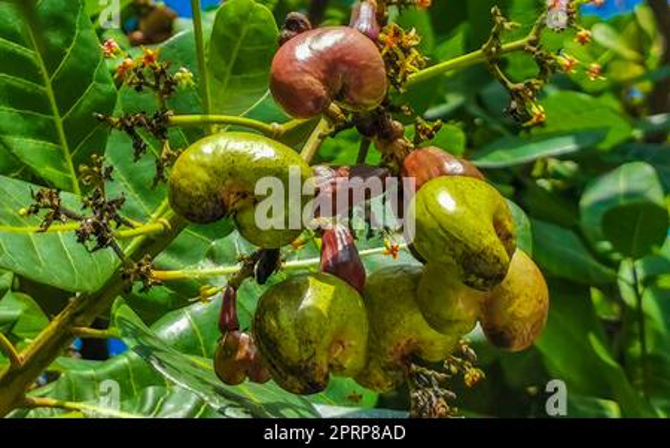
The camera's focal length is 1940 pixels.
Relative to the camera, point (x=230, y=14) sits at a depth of 624 mm.
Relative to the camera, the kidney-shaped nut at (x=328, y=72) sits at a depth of 511 mm.
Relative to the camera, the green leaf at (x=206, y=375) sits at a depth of 585 mm.
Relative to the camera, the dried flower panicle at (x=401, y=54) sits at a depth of 535 mm.
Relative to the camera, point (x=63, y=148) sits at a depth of 672 mm.
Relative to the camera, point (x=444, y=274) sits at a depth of 515 mm.
